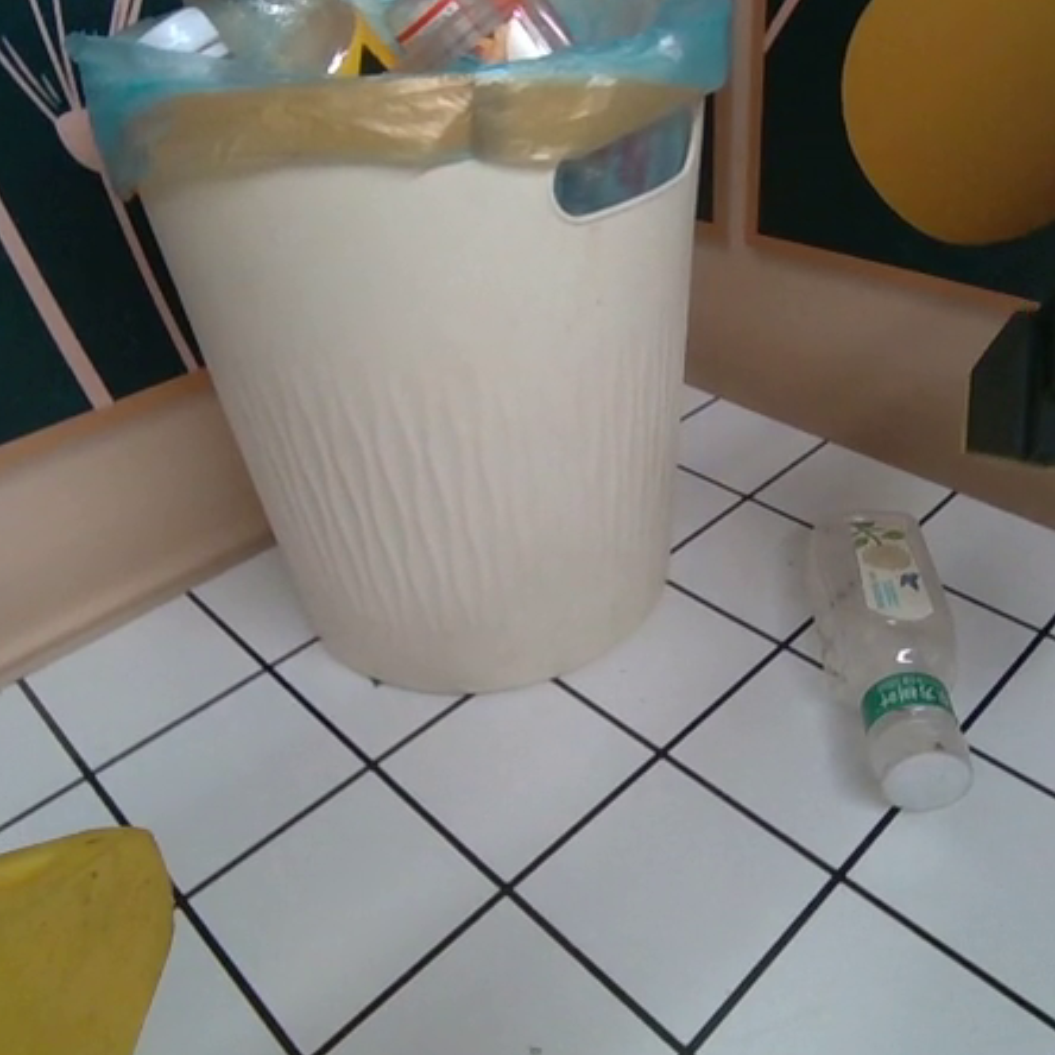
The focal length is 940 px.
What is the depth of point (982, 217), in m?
0.594
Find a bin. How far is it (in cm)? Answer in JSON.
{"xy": [445, 388], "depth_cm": 36.6}
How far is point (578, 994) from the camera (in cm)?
36.1
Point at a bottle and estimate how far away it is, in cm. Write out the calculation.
Location: (894, 659)
Edge pixels: (829, 673), (957, 647)
Size in the image = sqrt((957 - 829)^2 + (673 - 647)^2) = 131 px
Physical size: about 6.5 cm
Depth = focal length * physical size / size in the image = 940 * 6.5 / 131 = 46.6 cm
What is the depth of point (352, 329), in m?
0.350
